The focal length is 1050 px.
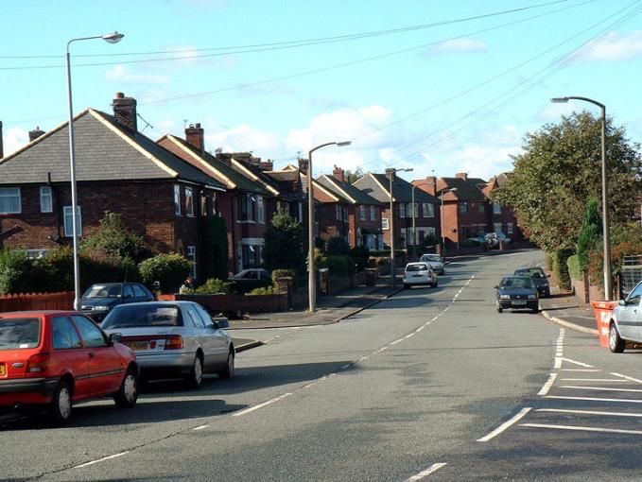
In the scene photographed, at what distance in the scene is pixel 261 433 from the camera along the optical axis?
12.0 metres

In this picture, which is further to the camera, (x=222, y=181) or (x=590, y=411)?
(x=222, y=181)

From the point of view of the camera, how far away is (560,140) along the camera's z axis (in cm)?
5994

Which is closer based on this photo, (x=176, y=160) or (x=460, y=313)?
(x=460, y=313)

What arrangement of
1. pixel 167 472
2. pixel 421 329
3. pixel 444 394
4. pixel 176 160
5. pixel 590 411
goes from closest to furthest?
1. pixel 167 472
2. pixel 590 411
3. pixel 444 394
4. pixel 421 329
5. pixel 176 160

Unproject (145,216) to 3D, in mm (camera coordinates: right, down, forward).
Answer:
(-8327, -1142, 49844)

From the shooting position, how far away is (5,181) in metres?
50.2

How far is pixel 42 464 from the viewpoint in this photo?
1026cm

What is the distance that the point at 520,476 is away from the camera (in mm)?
8805

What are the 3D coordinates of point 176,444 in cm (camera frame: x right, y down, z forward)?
(-155, 219, 1130)

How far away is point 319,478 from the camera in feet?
29.5

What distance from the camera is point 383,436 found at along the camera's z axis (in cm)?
1144

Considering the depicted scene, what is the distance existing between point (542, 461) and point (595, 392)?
6084mm

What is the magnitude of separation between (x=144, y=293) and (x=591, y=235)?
21.8 meters

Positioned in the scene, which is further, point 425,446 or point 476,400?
point 476,400

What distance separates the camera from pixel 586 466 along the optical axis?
9.25 m

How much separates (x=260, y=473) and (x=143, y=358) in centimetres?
840

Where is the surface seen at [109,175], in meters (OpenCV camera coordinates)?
(-10.03, -3.11, 49.84)

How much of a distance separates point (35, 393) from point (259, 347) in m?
16.6

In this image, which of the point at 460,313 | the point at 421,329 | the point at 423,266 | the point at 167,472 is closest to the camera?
the point at 167,472

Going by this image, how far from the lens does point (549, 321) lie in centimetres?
3797

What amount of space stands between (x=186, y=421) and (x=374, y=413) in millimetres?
2403

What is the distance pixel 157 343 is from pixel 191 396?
120 cm
